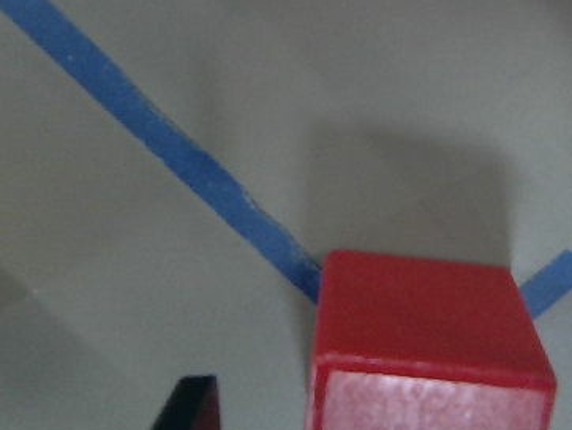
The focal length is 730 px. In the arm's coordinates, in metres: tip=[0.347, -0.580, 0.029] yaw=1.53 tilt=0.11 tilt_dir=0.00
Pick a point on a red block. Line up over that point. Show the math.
Red block: pixel (433, 380)
Going straight down, the gripper lands at: (436, 387)
Error right in the picture ≈ -0.001 m
Error up in the picture ≈ 0.010 m
Picture right, in the arm's axes = (cos(yaw), sin(yaw)) = (cos(1.53), sin(1.53)) = (0.041, 0.999)
Picture up, in the arm's axes = (-sin(yaw), cos(yaw)) = (-0.999, 0.041)
Move = error right × picture right + error up × picture up = -0.001 × (0.041, 0.999) + 0.010 × (-0.999, 0.041) = (-0.010, -0.001) m
Goal = tip + move = (0.347, -0.580) + (-0.010, -0.001) = (0.337, -0.581) m
Distance to move = √((-0.010)² + (-0.001)²) = 0.010 m
Lined up before moving (within 0.02 m)? 0.010 < 0.02, so yes
